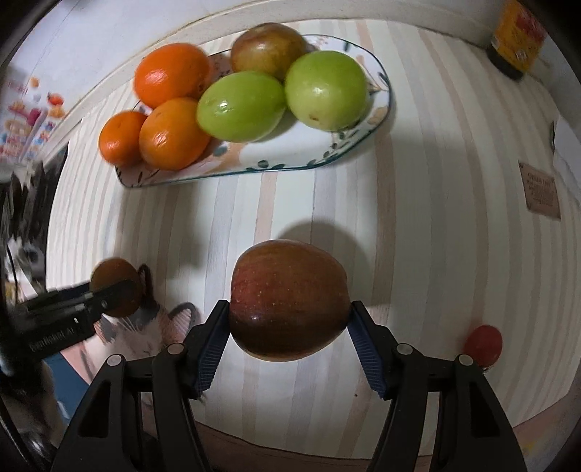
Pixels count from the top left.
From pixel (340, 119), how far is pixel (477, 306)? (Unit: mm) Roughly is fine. 151
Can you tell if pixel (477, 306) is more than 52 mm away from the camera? Yes.
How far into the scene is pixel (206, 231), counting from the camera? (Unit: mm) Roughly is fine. 161
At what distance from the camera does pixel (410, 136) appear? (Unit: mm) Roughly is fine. 134
